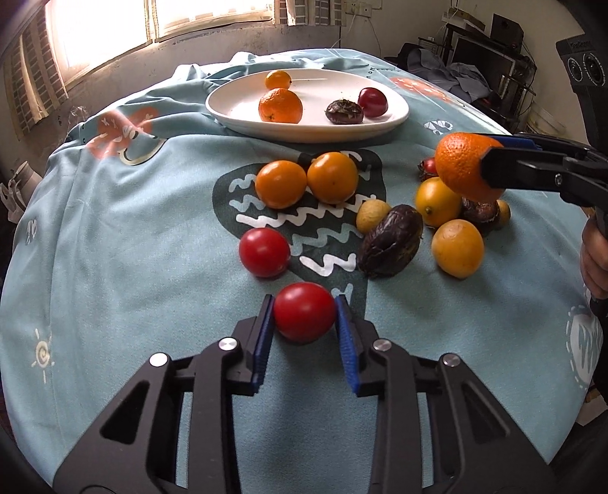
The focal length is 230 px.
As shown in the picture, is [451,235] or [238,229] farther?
[238,229]

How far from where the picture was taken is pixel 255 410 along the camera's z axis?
0.091 m

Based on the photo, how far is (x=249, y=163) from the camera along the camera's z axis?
0.194 m

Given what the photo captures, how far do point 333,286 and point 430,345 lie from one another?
68mm

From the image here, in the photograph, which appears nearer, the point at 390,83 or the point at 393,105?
the point at 393,105

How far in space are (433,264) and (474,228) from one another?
1.53 inches

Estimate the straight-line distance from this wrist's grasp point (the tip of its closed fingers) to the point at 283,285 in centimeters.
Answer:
1.5

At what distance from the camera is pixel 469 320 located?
115 millimetres

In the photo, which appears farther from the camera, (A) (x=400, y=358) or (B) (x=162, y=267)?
(B) (x=162, y=267)

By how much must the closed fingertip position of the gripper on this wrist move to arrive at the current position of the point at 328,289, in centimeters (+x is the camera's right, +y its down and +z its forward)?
(1.4, -0.7, 0.2)

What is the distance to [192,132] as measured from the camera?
0.765 feet

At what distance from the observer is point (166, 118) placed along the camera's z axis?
0.238m

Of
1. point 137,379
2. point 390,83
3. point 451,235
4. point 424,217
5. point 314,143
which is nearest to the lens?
point 137,379

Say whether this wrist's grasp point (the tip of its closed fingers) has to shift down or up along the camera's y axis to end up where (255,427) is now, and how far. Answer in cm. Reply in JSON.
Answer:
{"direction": "down", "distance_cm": 5.7}

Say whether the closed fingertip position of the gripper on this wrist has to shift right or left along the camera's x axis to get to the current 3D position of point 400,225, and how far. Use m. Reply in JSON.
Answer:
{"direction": "right", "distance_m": 0.049}

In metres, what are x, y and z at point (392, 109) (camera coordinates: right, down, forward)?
(0.115, -0.171, 0.254)

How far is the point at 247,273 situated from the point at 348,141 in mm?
148

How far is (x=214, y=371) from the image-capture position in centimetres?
6.2

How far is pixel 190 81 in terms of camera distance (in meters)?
0.298

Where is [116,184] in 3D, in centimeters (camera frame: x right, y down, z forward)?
(-19.1, -5.8, 17.5)

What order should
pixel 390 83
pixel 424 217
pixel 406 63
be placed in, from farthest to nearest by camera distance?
pixel 406 63 → pixel 390 83 → pixel 424 217

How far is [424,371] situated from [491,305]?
10.2cm

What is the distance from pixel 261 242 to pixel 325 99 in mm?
269

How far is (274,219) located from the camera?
16.3cm

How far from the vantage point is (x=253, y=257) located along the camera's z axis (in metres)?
0.123

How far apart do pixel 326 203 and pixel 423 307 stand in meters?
0.098

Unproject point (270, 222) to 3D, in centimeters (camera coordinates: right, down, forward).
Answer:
(-2.3, -1.3, 16.1)
